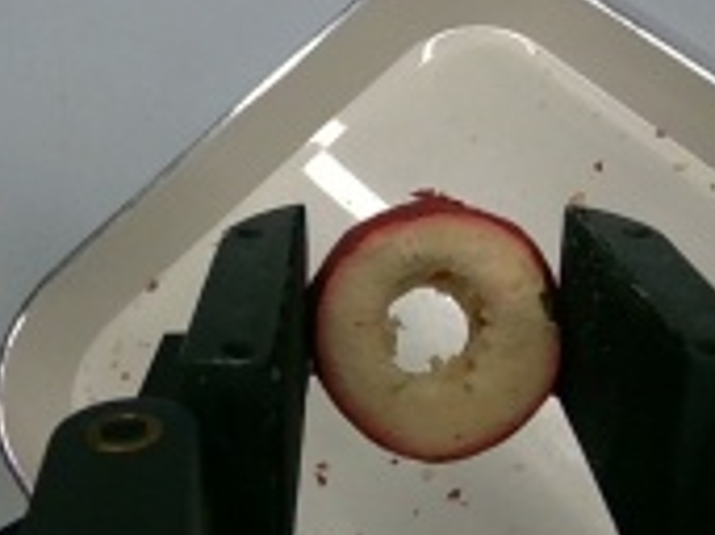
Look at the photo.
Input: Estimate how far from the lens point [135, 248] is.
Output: 199mm.
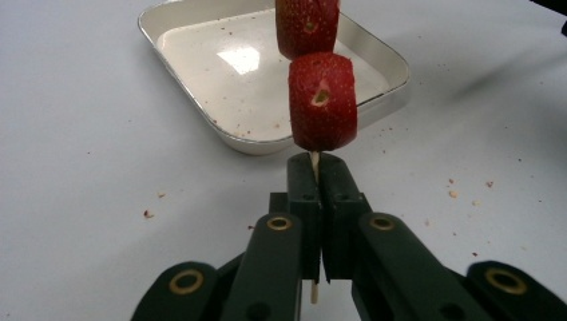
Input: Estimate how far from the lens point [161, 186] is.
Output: 140mm.
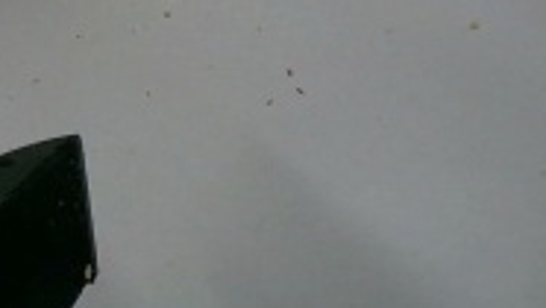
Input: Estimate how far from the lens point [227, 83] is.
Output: 150mm.
